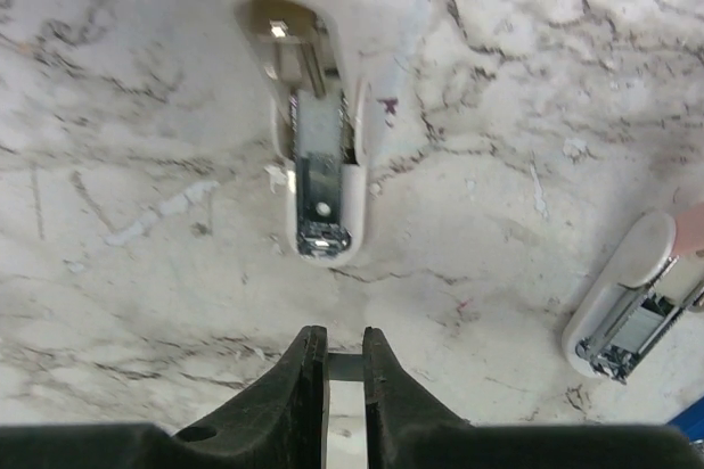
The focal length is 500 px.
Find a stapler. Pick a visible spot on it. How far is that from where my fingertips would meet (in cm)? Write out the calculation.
Where the fingertips would meet: pixel (346, 338), depth ≈ 14.9 cm
Stapler: pixel (288, 29), depth ≈ 9.6 cm
Ahead = object depth − fingertip depth = 9.6 − 14.9 = -5.3 cm
Right of the fingertips ≈ -0.9 cm
Down from the fingertips ≈ -6.7 cm
Total distance = √(ahead² + right² + down²) = √((-5.3)² + (-0.9)² + (-6.7)²) = 8.6 cm
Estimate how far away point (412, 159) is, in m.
0.17
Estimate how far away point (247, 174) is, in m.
0.18
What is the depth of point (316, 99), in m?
0.14
